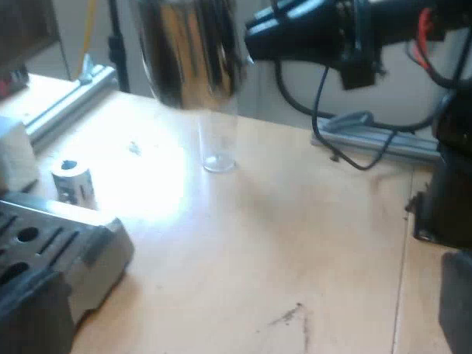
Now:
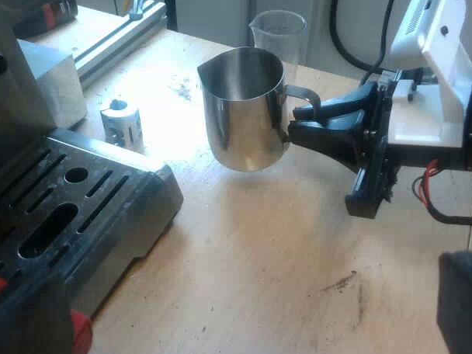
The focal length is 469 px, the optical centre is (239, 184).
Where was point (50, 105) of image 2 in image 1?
[2, 170]
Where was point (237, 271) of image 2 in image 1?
[188, 314]
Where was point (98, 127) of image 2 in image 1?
[50, 187]
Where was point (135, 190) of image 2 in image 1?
[86, 244]
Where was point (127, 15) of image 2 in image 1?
[77, 81]
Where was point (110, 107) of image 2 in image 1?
[61, 167]
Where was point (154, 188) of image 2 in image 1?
[105, 240]
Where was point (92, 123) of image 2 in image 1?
[44, 184]
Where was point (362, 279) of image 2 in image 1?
[307, 310]
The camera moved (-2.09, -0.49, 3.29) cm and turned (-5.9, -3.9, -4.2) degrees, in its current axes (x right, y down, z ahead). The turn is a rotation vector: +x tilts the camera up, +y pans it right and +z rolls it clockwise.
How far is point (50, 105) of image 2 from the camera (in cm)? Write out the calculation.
In image 1: (2, 170)
Lens distortion: small
Without the rotation = (2, 170) rotated by (5.9, 3.9, 4.2) degrees = (42, 107)
Disparity in x = 42 - 50 = -8 px, too small to triangulate
Depth ~ 48.2 cm
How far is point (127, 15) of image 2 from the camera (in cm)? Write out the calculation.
In image 1: (77, 81)
Lens distortion: small
Without the rotation = (77, 81) rotated by (5.9, 3.9, 4.2) degrees = (118, 21)
Disparity in x = 118 - 127 = -9 px, too small to triangulate
Depth ~ 66.2 cm
